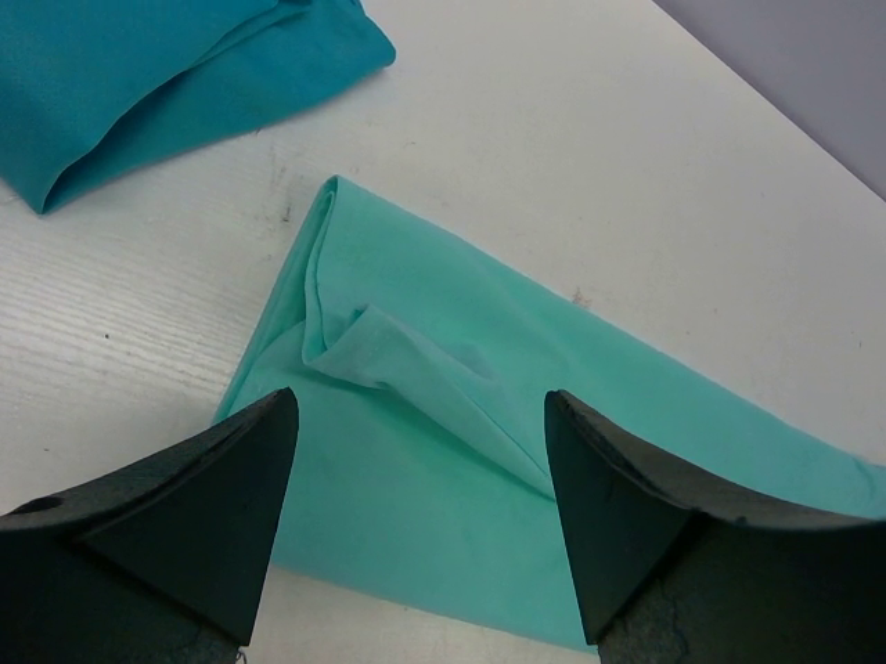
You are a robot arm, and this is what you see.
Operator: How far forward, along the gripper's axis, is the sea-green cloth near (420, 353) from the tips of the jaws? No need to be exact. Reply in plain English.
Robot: Projected onto the approach axis, the distance from the fingertips to the sea-green cloth near (420, 353) comes to 8 cm.
